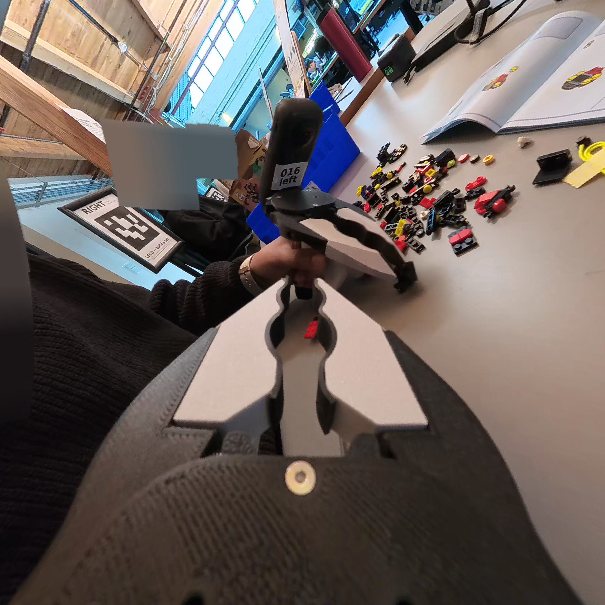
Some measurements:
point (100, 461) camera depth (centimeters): 5.6
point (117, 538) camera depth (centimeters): 4.2
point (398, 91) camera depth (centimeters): 55.8
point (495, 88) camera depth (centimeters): 24.1
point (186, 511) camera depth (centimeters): 4.5
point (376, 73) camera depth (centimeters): 76.3
